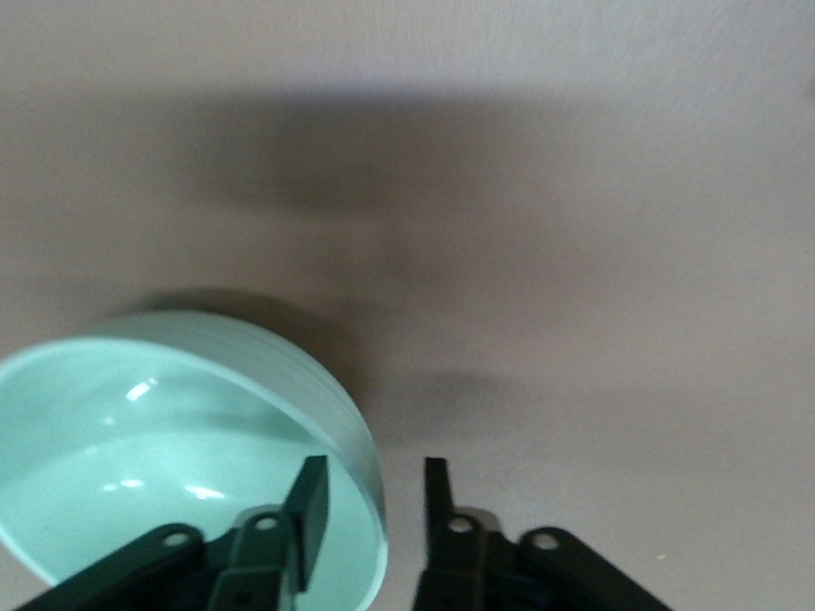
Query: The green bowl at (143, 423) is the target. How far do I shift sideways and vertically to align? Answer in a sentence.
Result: To line the gripper up with the green bowl, it should move 9.3 cm left and 1.1 cm up.
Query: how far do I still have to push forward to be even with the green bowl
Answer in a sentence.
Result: Along where the gripper points, the separation between its tips and the green bowl is 3.0 cm.
